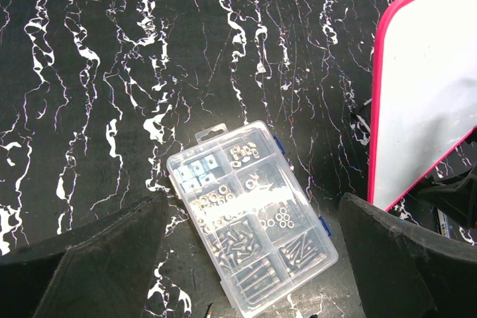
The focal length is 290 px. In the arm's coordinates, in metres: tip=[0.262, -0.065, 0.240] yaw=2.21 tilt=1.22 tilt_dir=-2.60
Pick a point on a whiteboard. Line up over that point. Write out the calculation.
Whiteboard: at (450, 41)
Spot straight below the gripper: (213, 229)
Error right in the picture ≈ 0.216 m
Error up in the picture ≈ 0.178 m
Picture right, in the arm's axes = (cos(yaw), sin(yaw)) = (cos(2.21), sin(2.21)) = (-0.597, 0.803)
Picture up, in the arm's axes = (-sin(yaw), cos(yaw)) = (-0.803, -0.597)
Move = error right · picture right + error up · picture up = 0.216 · (-0.597, 0.803) + 0.178 · (-0.803, -0.597) = (-0.272, 0.067) m
New position = tip + move = (0.262, -0.065) + (-0.272, 0.067) = (-0.010, 0.002) m
Distance to move = √((-0.272)² + 0.067²) = 0.280 m
Lined up before moving (within 0.02 m)? 0.280 ≥ 0.02, so no
